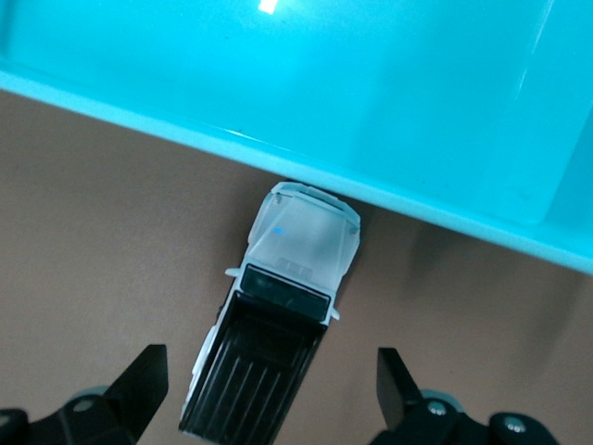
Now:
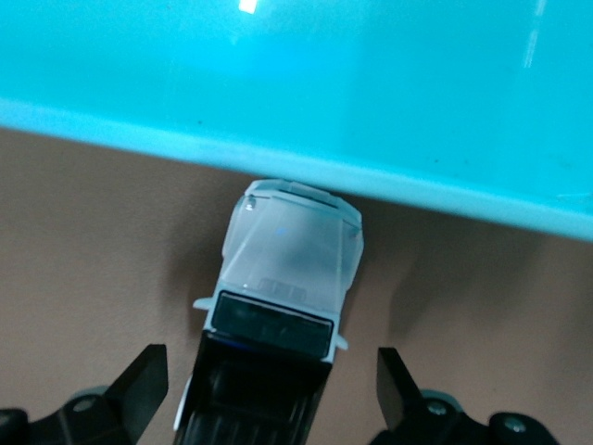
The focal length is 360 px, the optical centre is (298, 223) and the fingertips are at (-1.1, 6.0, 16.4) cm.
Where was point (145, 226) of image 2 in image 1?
[190, 206]
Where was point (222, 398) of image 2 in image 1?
[242, 343]
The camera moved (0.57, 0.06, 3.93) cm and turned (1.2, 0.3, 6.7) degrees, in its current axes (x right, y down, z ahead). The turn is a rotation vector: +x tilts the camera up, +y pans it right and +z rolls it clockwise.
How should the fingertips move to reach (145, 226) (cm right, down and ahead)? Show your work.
Same point in image 1: (190, 206)
Lens distortion: small
Corrected for the turn = (190, 206) rotated by (-1.2, -0.3, -6.7) degrees = (187, 226)
Disparity in x = 187 - 145 = 42 px
Pixels from centre = 187 - 298 = -111 px
Depth = (focal length × move right - pixels from centre × move ahead) / disparity = (360 × 0.57 - (-111) × 3.93) / 42 = (205.2 - (-436.23)) / 42 = 641.43 / 42 = 15.3 cm
Right of the camera = (x - centre x) × depth / focal length = (145 - 298) × 15.3 / 360 = -6.5 cm
Down from the camera = (y - centre y) × depth / focal length = (226 - 223) × 15.3 / 360 = 0.1 cm
Offset = (right, down, depth) - fingertips = (-6.5, 0.1, 15.3) - (-1.1, 6.0, 16.4) = (-5.4, -5.9, -1.1) cm
Would closing now pinch that exact spot? no
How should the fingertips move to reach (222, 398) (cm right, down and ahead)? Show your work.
Same point in image 1: (242, 343)
Lens distortion: small
Corrected for the turn = (242, 343) rotated by (-1.2, -0.3, -6.7) degrees = (255, 357)
Disparity in y = 357 - 398 = -41 px
Pixels from centre = 357 - 223 = 134 px
Depth = (focal length × move down - pixels from centre × move ahead) / disparity = (360 × 0.06 - 134 × 3.93) / (-41) = (21.6 - 526.62) / (-41) = -505.02 / (-41) = 12.3 cm
Right of the camera = (x - centre x) × depth / focal length = (222 - 298) × 12.3 / 360 = -2.6 cm
Down from the camera = (y - centre y) × depth / focal length = (398 - 223) × 12.3 / 360 = 6.0 cm
Offset = (right, down, depth) - fingertips = (-2.6, 6.0, 12.3) - (-1.1, 6.0, 16.4) = (-1.5, 0.0, -4.1) cm
Would closing now pinch that exact spot? maybe
